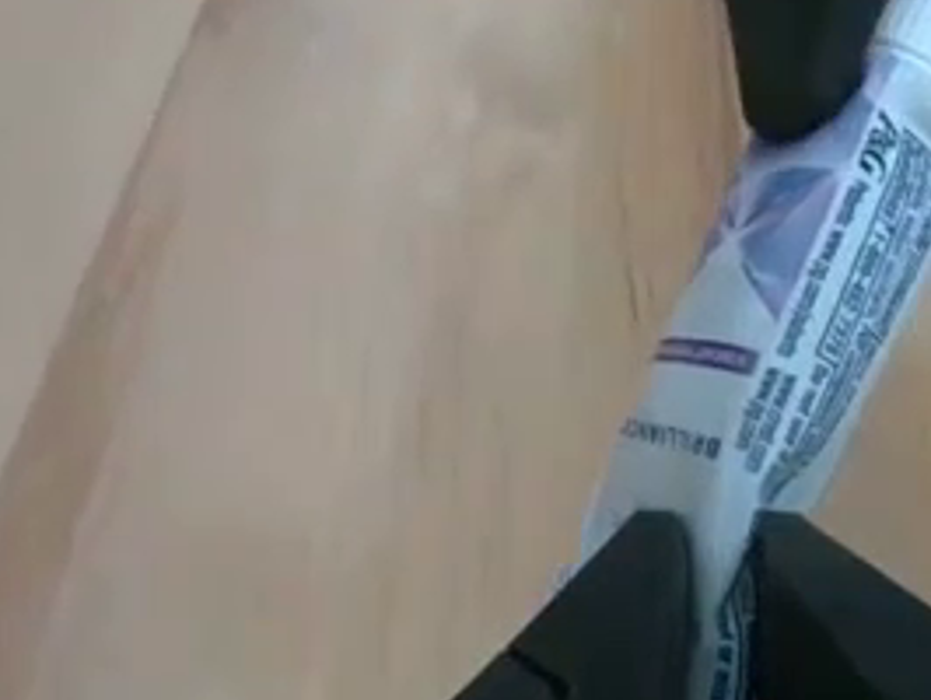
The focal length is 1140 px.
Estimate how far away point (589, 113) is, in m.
0.289
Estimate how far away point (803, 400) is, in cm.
10.6
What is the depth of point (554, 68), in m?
0.296
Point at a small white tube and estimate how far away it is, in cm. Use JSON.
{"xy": [796, 288], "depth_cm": 10.7}
